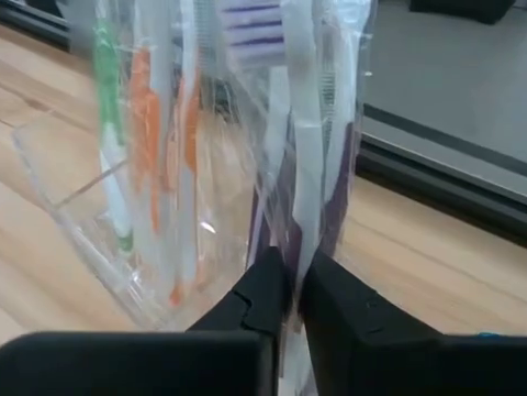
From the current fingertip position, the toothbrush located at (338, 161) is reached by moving 0.008 m to the right, 0.034 m up and 0.010 m back.
